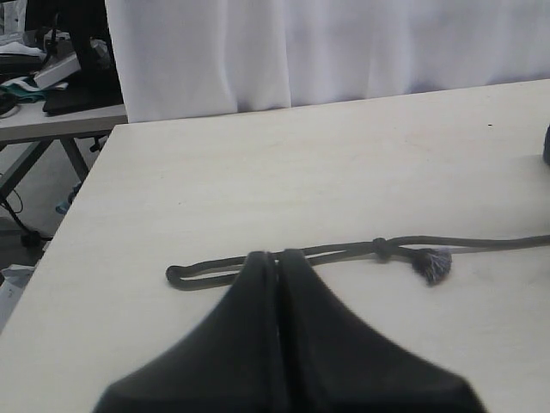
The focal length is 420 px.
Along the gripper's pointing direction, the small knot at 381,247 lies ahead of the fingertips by 241 mm.
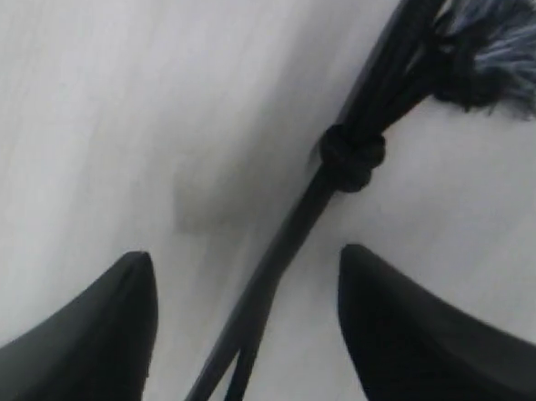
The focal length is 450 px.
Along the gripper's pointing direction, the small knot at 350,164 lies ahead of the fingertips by 13 mm.
